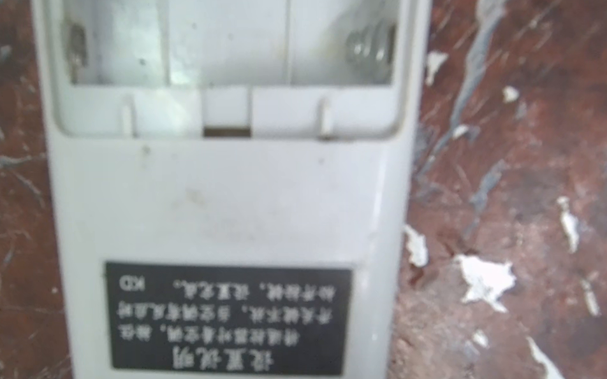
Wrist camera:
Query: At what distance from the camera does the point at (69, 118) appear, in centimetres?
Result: around 5.9 centimetres
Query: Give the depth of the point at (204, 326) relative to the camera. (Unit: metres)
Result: around 0.063 metres
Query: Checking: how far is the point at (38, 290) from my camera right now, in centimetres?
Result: around 8.1 centimetres
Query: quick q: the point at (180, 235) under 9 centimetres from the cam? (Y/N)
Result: Y
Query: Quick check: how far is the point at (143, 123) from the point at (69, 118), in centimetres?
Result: around 1.0 centimetres
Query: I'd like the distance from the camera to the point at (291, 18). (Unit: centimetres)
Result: around 7.1 centimetres
